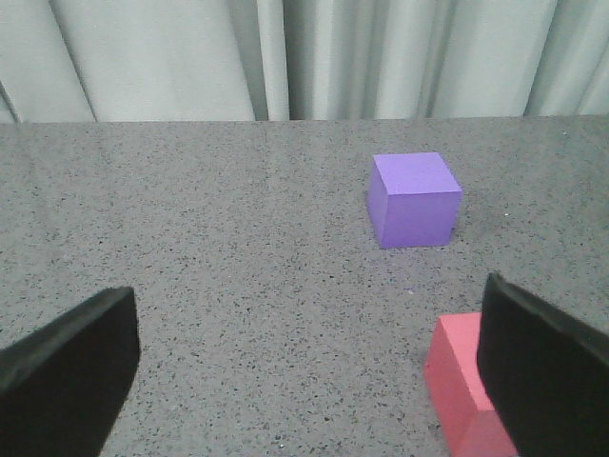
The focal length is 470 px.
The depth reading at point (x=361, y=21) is 56 cm.
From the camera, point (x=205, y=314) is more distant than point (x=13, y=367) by 29 cm.
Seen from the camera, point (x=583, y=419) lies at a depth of 7 cm.
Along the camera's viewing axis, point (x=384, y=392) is 30 cm out.
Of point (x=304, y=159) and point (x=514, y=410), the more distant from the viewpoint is point (x=304, y=159).
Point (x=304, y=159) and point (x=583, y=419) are 46 cm apart.
